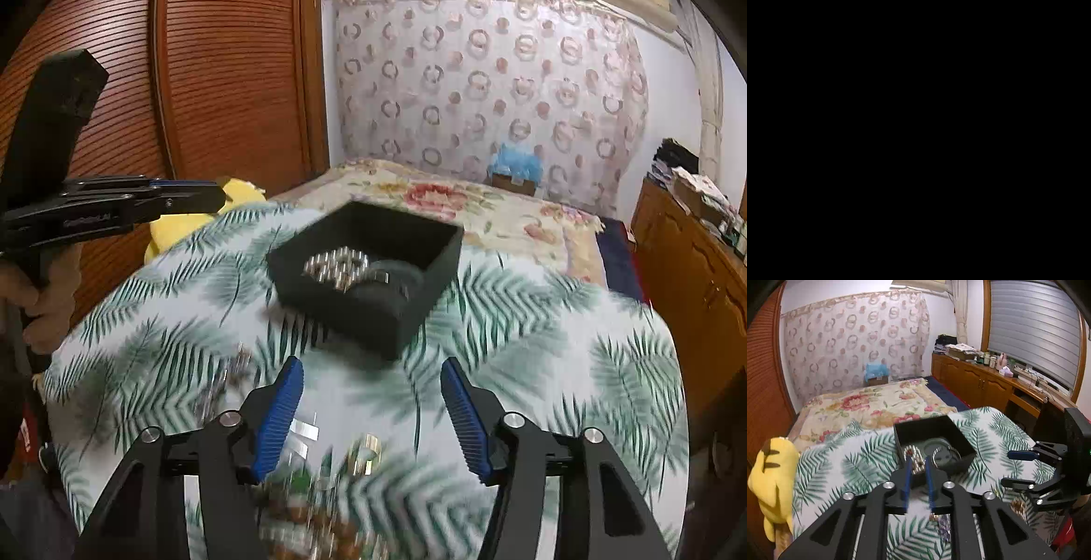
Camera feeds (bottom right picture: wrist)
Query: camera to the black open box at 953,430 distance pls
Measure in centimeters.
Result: It's 28.5 cm away.
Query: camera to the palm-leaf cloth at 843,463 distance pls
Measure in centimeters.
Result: It's 25.0 cm away.
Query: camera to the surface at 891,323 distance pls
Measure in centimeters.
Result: It's 149.4 cm away.
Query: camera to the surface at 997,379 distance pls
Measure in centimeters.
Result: It's 116.3 cm away.
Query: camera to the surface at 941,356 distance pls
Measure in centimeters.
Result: It's 187.9 cm away.
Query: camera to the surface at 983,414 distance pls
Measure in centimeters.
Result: It's 42.2 cm away.
